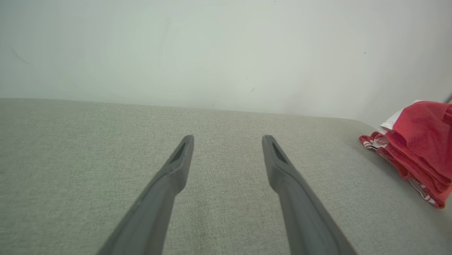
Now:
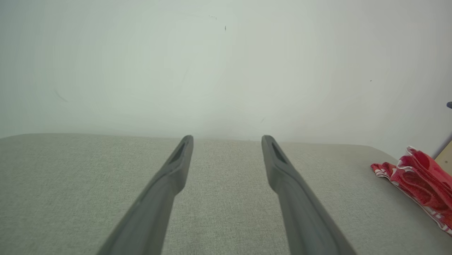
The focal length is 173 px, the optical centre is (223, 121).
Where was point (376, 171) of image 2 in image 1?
[364, 143]
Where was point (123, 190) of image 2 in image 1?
[90, 158]
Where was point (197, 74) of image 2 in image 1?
[180, 34]
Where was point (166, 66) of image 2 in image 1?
[144, 22]
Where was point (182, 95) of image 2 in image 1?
[163, 58]
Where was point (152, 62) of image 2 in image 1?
[126, 16]
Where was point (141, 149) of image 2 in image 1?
[114, 116]
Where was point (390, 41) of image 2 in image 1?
[389, 9]
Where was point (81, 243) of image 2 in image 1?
[36, 217]
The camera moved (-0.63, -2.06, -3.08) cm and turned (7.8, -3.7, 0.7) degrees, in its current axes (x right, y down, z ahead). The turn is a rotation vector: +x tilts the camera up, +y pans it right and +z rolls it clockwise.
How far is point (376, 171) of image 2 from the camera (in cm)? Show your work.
Same point in image 1: (364, 143)
Lens distortion: too large to triangulate
Depth ≈ 38.5 cm
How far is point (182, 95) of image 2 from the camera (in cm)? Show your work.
Same point in image 1: (163, 58)
Lens distortion: small
With the camera's turn undone = (163, 58) rotated by (-7.8, 3.7, -0.7) degrees = (177, 85)
Shift in y = 85 − 95 = -10 px
Pixels from centre = 85 − 121 = -36 px
Depth = (focal length × move down − pixels from centre × move ahead) / shift = (173 × (-2.06) − (-36) × (-3.08)) / (-10) = (-356.38 − 110.88) / (-10) = -467.26 / (-10) = 46.7 cm
